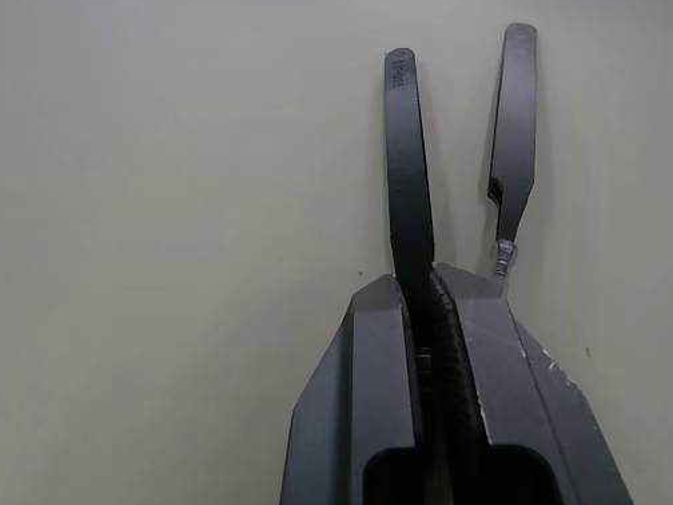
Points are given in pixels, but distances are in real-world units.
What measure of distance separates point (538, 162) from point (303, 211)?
0.180 ft

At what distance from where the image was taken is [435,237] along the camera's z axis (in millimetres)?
110

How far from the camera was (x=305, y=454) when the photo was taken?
6.1cm

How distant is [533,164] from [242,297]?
68 millimetres

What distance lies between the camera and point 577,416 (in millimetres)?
61

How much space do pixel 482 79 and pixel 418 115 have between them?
0.081 ft

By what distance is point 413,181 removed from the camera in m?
0.11

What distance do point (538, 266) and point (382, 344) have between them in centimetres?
5.0

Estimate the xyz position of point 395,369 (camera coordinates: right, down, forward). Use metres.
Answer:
(0.008, 0.015, 0.066)

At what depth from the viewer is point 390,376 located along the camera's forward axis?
0.07m

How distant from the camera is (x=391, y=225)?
11.0cm

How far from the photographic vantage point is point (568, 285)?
102mm

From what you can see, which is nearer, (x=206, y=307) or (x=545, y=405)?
(x=545, y=405)

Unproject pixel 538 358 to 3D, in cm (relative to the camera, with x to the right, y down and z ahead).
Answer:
(2.6, 1.4, 6.6)

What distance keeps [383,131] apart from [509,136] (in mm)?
29

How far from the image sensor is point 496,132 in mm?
118

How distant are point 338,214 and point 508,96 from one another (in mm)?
51

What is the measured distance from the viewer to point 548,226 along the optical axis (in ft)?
0.36

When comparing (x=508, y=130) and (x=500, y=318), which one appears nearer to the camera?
(x=500, y=318)

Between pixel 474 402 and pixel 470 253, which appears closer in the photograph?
pixel 474 402

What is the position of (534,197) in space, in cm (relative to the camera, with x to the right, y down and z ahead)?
(4.4, -1.2, 11.3)
